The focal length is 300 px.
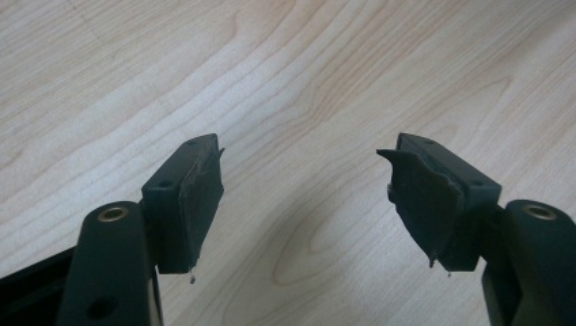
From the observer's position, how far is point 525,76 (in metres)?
0.17

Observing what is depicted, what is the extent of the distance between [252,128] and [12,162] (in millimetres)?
119

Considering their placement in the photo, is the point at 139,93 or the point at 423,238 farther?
the point at 139,93

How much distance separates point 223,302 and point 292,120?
0.10 metres

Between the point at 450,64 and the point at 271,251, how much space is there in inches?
5.81

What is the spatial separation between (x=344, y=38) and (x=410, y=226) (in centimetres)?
12.2

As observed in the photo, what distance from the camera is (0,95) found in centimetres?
15.4

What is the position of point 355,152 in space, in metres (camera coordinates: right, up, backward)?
(0.035, 0.006, -0.155)

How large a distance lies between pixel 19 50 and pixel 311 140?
0.550 ft

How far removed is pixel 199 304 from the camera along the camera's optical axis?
13.3 cm

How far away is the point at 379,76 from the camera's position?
168 mm

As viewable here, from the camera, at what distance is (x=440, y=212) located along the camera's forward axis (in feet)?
0.26

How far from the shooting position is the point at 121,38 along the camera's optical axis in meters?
0.17

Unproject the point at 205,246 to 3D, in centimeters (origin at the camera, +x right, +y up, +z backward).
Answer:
(-3.9, -3.9, -13.9)

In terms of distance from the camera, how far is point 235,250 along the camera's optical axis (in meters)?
0.14

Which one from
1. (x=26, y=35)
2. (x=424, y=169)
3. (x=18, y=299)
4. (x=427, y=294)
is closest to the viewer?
(x=18, y=299)

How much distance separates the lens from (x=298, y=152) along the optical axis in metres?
0.15

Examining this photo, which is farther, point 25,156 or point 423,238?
point 25,156

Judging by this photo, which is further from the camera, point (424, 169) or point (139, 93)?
point (139, 93)

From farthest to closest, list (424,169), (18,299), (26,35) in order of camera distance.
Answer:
(26,35) → (424,169) → (18,299)

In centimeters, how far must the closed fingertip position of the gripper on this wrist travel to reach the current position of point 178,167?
4.4

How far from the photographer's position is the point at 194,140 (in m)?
0.10

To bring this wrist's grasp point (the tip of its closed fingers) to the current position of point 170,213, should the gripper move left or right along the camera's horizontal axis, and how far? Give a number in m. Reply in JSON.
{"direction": "left", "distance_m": 0.034}

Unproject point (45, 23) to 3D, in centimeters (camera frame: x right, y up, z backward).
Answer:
(-13.8, 7.9, -16.6)

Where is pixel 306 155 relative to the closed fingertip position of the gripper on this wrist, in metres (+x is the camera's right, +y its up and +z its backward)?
(0.005, -0.001, -0.046)

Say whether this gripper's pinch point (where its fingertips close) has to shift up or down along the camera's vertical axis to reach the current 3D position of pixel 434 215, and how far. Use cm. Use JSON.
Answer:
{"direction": "down", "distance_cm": 1.9}

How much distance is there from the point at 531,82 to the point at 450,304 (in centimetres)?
13.7
